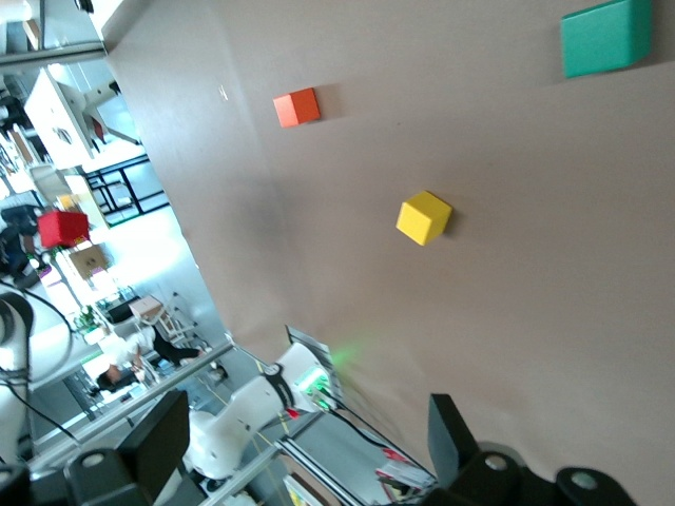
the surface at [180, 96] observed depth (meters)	1.07
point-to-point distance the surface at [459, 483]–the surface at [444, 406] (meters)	0.04
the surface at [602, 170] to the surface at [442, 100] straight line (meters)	0.20
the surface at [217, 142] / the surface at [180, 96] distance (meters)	0.18
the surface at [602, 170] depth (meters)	0.41
